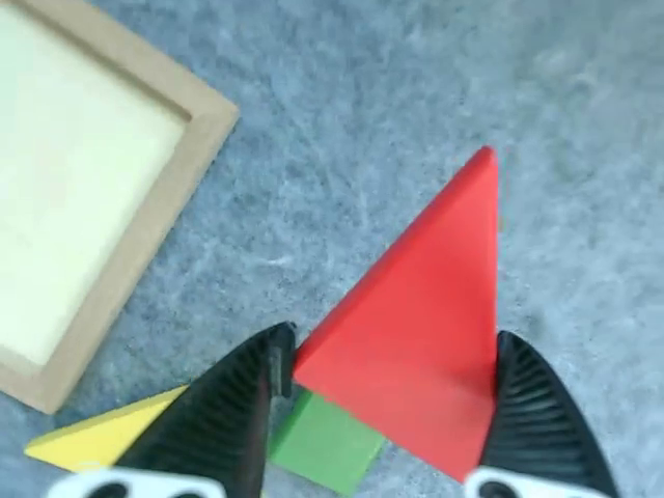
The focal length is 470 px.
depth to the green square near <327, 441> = 17.1 cm
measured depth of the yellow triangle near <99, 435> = 16.3 cm
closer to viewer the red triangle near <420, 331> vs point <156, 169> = the red triangle near <420, 331>
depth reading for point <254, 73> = 15.0 cm
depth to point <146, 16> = 14.4 cm
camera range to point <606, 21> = 15.5 cm
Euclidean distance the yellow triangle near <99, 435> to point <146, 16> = 14.0 cm
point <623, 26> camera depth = 15.6 cm
